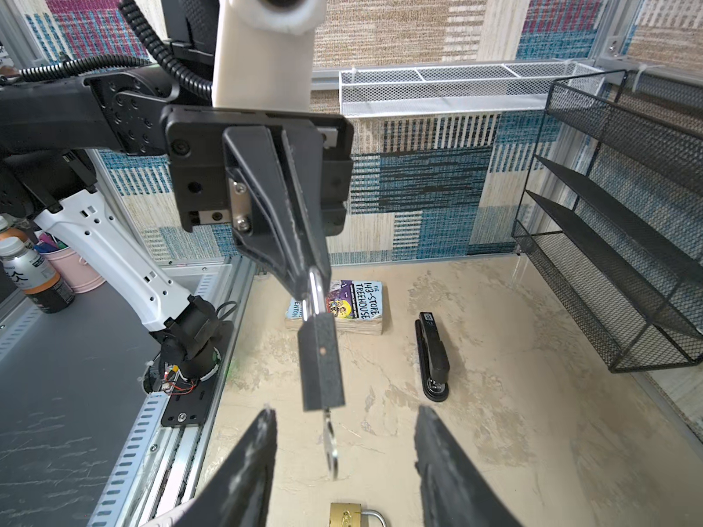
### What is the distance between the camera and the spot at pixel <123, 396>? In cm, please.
~51 cm.

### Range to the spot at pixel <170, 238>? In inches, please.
~30 in.

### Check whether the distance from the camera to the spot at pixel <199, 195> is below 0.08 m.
No.

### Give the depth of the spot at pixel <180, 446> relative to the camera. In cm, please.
~45 cm.

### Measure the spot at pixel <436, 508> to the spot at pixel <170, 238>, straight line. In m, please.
~0.84 m.

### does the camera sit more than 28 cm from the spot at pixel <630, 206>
Yes.

